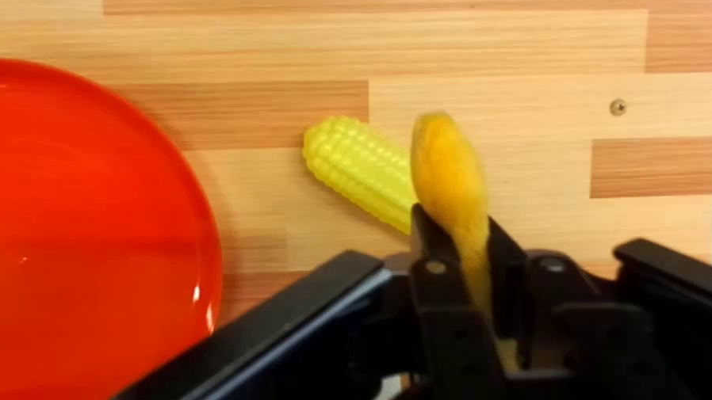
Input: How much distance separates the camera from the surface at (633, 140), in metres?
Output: 0.288
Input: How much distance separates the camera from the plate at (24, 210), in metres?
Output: 0.265
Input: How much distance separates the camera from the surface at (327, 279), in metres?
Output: 0.120
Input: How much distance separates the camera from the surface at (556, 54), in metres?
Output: 0.280
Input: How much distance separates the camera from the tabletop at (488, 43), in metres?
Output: 0.277
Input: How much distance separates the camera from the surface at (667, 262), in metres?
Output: 0.123
